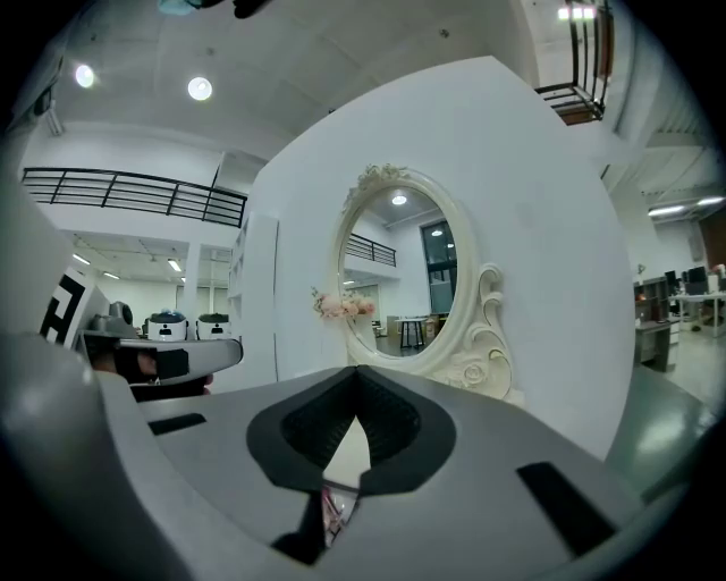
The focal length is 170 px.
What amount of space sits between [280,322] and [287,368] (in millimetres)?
307

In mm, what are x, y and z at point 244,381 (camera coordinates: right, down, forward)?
(-818, 662, 960)

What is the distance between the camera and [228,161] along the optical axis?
10.370 feet

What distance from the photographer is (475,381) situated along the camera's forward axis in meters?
0.31

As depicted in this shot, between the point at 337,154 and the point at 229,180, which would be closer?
the point at 337,154

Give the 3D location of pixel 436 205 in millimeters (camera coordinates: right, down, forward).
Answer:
(201, -220, 424)

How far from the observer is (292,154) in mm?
1294

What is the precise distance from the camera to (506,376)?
26.7cm

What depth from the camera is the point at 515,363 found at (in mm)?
268

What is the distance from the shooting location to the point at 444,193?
14.95 inches

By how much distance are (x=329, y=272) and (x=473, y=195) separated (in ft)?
1.77

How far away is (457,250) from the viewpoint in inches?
14.66

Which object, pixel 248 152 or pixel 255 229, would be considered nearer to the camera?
pixel 255 229

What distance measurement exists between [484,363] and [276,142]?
17.771ft

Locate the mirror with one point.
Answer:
(408, 272)

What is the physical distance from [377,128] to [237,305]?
173.2cm

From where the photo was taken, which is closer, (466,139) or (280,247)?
(466,139)

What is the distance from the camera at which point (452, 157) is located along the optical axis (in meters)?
0.39
